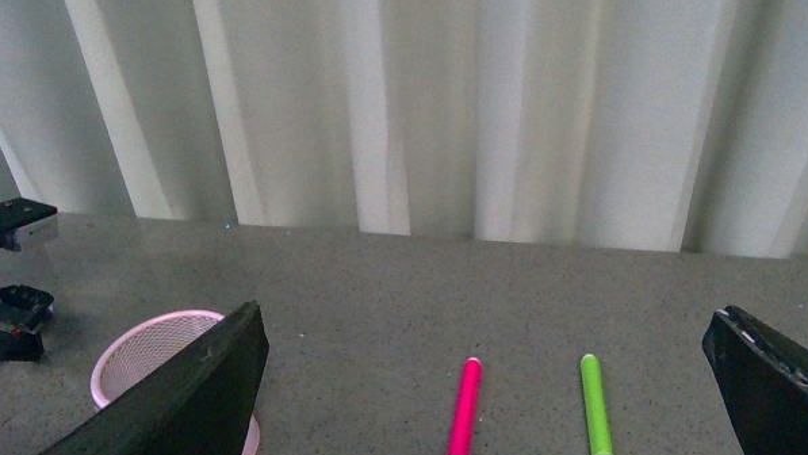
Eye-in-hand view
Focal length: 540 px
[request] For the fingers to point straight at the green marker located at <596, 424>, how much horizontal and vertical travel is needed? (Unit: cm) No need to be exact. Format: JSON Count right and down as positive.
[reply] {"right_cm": 11, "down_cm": 28}
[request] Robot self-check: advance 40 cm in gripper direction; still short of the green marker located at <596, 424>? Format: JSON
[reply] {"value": false}
